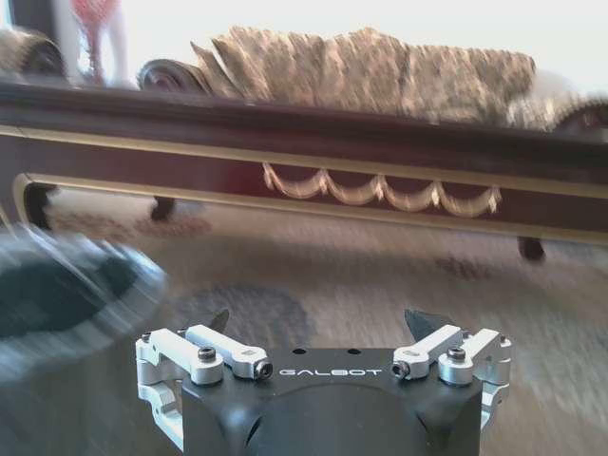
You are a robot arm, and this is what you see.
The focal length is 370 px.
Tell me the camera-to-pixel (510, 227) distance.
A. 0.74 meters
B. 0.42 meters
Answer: A. 0.74 meters
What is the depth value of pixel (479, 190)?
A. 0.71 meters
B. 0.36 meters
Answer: A. 0.71 meters
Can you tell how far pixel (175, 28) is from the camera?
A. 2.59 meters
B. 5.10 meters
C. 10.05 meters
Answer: A. 2.59 meters
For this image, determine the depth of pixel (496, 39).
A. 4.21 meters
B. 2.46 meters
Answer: B. 2.46 meters
